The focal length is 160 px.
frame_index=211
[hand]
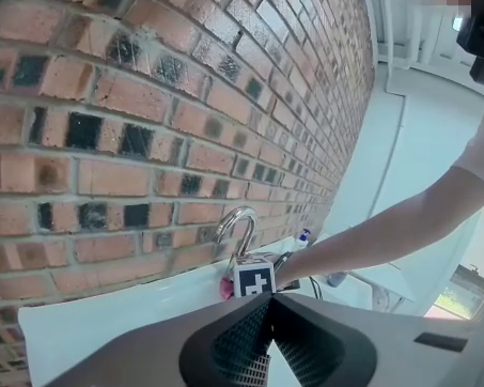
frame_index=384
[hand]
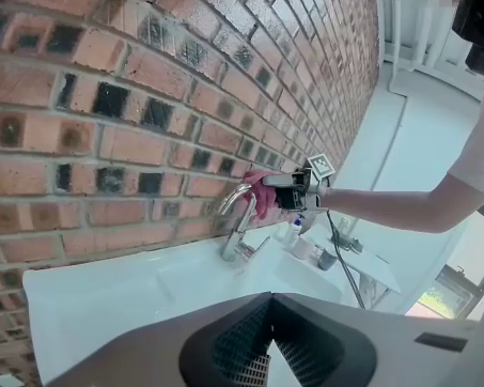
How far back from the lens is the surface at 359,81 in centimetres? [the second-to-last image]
83.1 cm
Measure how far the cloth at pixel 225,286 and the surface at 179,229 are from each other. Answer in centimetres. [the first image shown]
17.7 cm
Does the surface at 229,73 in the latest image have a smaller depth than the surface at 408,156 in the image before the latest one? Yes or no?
yes
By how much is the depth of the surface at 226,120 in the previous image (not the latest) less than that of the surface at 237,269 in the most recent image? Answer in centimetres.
15.1 cm
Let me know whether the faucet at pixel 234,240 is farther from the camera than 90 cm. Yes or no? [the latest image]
no
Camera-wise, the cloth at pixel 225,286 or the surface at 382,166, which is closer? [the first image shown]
the cloth at pixel 225,286
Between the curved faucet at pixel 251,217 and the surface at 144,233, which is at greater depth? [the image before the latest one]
the curved faucet at pixel 251,217
